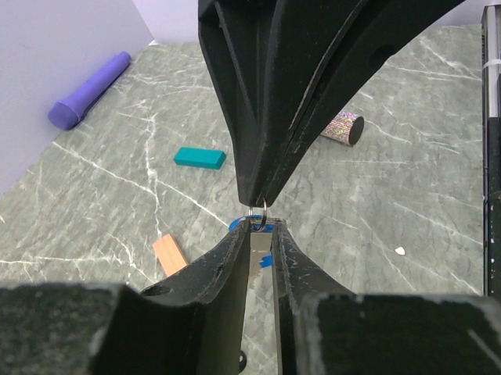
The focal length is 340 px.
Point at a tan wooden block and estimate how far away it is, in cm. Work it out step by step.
Pixel: (171, 254)
Opposite edges: (158, 260), (180, 248)
Span in pixels = √((180 - 158)² + (260 - 248)²) = 25 px
True span ≈ 2.8 cm
Distance = focal length × true span / span in pixels = 340 × 2.8 / 25 = 38.1 cm
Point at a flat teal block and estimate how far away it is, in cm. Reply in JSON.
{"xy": [200, 158], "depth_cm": 48.0}
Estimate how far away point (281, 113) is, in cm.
10.8
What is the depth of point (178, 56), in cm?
72.3
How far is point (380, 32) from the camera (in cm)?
9.2
